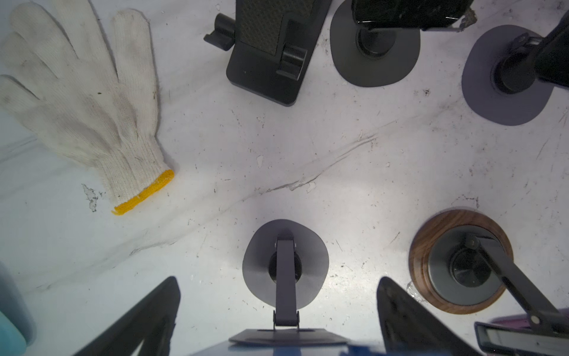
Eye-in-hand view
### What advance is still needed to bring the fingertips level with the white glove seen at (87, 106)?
5.4in.

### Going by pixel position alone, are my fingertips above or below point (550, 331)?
Above.

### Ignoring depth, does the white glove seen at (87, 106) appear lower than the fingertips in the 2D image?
No.

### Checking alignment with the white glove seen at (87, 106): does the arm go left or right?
Left.

